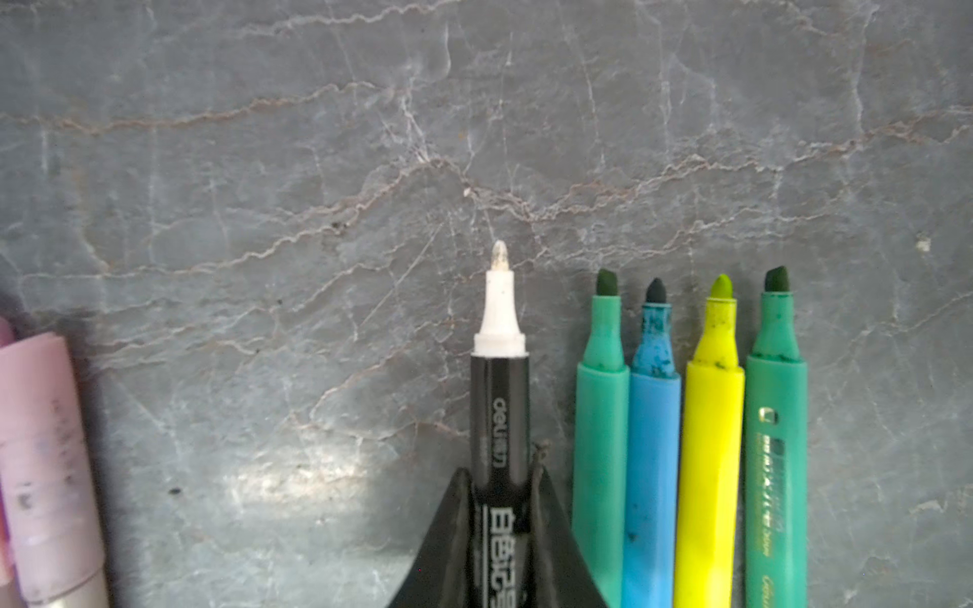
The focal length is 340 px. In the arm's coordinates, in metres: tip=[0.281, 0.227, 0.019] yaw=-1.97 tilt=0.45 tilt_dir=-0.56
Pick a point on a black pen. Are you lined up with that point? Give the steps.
Black pen: pixel (499, 411)
Where the gripper would land: (495, 488)
Offset right in the picture ~ 0.000 m
Offset up in the picture ~ 0.025 m
Picture right, in the arm's axes = (cos(yaw), sin(yaw)) = (cos(-1.97), sin(-1.97)) = (-0.389, -0.921)
Picture up, in the arm's axes = (-sin(yaw), cos(yaw)) = (0.921, -0.389)
Move = offset right * picture right + offset up * picture up = 0.000 * (-0.389, -0.921) + 0.025 * (0.921, -0.389) = (0.023, -0.010) m
New position = tip + move = (0.281, 0.227) + (0.023, -0.010) = (0.304, 0.217) m
Length of the move = sqrt(0.023**2 + (-0.010)**2) = 0.025 m
Lined up (within 0.02 m)? 0.025 >= 0.02, so no
